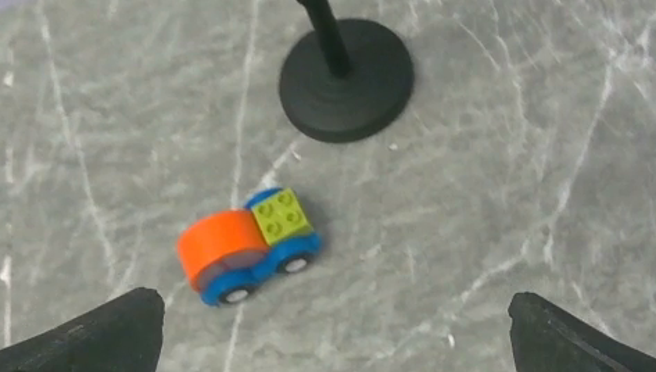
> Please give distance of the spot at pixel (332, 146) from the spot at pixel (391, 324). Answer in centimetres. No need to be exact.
roughly 15 centimetres
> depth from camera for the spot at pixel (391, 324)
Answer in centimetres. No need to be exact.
roughly 41 centimetres
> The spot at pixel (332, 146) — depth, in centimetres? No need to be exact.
roughly 48 centimetres
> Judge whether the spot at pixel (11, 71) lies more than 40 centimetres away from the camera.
yes
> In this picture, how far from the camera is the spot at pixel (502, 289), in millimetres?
roughly 404 millimetres
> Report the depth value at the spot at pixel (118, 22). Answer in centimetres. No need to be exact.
roughly 59 centimetres
